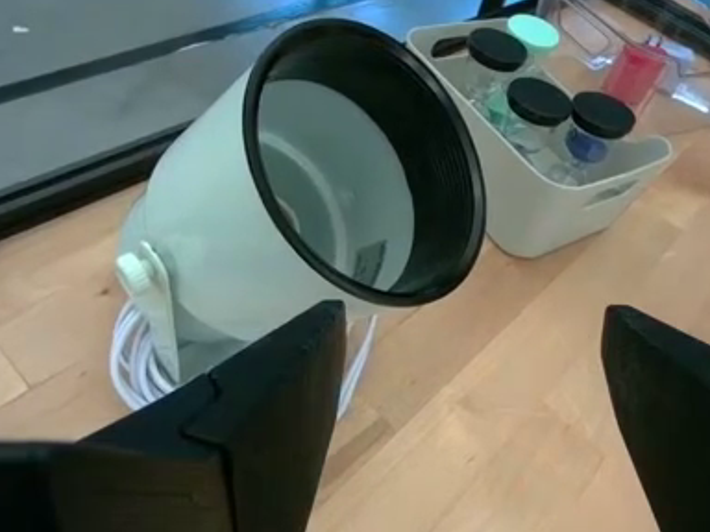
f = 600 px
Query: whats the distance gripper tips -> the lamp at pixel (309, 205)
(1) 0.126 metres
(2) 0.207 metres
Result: 2
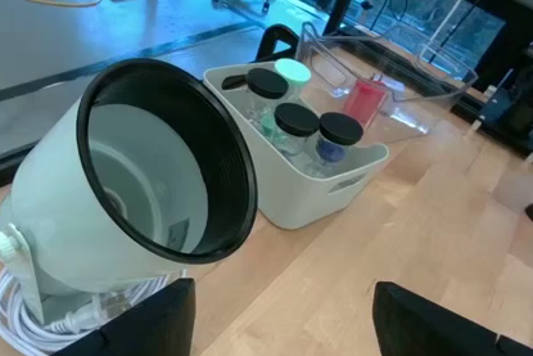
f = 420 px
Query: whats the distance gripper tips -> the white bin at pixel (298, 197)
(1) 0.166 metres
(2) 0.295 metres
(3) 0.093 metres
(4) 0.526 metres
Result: 2
